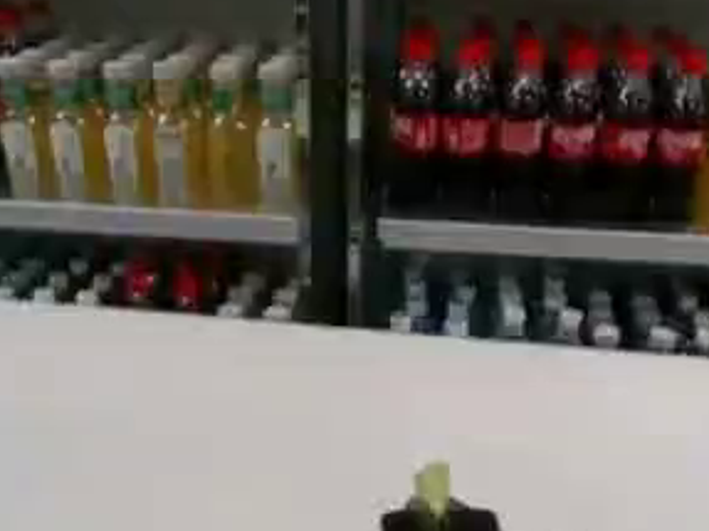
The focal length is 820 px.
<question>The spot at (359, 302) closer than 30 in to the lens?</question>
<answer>No</answer>
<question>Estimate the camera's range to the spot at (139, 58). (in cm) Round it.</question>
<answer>122 cm</answer>
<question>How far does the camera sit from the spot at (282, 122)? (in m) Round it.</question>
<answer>1.16 m</answer>
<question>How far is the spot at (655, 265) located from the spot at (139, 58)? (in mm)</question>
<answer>874 mm</answer>
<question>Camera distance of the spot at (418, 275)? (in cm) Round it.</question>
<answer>134 cm</answer>
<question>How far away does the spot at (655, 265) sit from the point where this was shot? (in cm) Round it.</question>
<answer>136 cm</answer>
